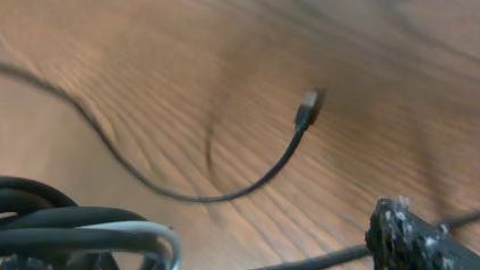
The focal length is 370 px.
How far in front of the tool tip does the small plug sit along the gripper's pointing direction, ignoring sideways offset? No need to be exact.
Answer:
22cm
Horizontal alignment with the small plug requires moving which way, left or right?
Answer:
Right
